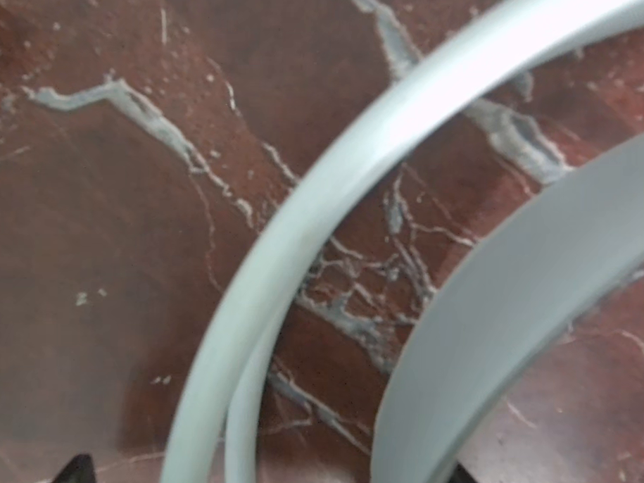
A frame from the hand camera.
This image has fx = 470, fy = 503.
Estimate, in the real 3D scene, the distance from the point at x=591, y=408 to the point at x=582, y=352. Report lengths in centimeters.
1.1 cm
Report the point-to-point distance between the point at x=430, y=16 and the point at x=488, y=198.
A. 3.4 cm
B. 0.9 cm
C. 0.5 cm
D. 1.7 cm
A.
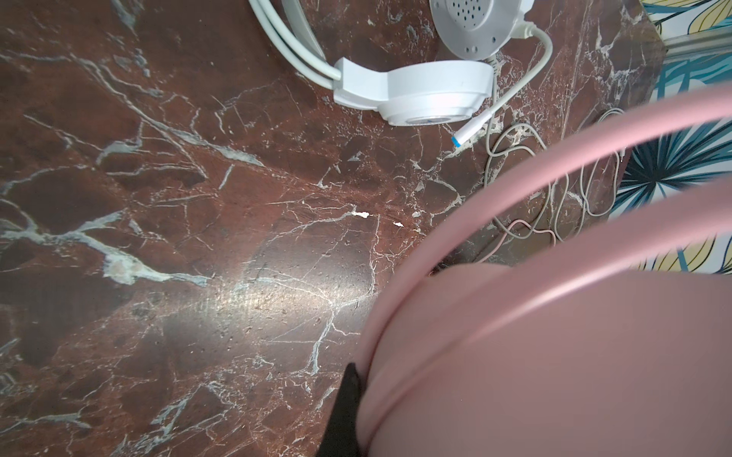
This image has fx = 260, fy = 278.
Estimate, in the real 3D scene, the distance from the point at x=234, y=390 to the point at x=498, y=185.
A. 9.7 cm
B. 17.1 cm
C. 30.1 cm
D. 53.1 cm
C.
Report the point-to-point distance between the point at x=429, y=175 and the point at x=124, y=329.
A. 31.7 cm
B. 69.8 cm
A.
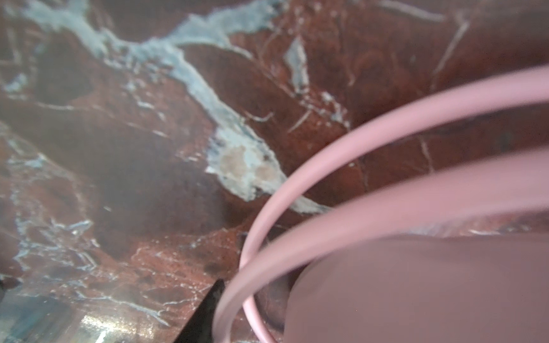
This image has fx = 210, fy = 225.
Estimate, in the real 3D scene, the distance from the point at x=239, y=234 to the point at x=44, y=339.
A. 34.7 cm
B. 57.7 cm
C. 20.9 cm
C.
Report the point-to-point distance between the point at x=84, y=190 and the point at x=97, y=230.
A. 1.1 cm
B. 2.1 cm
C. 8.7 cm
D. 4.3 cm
B.
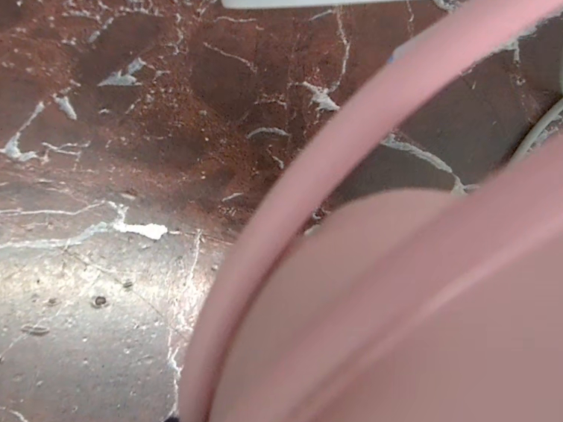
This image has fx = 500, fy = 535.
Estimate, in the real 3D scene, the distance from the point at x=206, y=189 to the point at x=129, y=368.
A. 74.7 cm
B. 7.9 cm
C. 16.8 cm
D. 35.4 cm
B.
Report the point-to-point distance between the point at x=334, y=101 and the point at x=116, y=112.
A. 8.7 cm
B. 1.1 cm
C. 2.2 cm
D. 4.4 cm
A.
